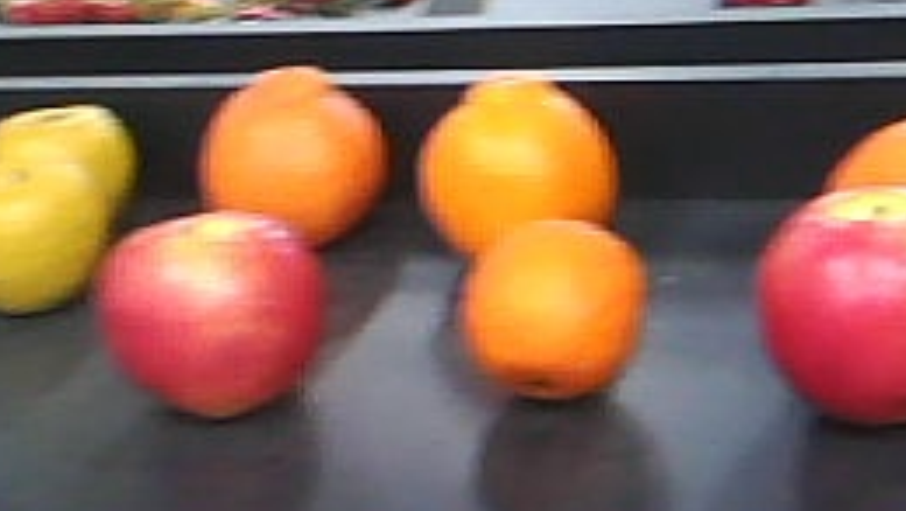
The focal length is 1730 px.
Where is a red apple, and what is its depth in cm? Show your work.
Location: (883, 281)
Opposite edges: (885, 187), (885, 421)
Apparent size = 421 - 187 = 234 px
Physical size ~ 9.4 cm
Distance from the camera = focal length * physical size / apparent size = 1730 * 9.4 / 234 = 69.5 cm
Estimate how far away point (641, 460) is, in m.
0.689
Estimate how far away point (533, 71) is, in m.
0.963
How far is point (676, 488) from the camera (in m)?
0.667
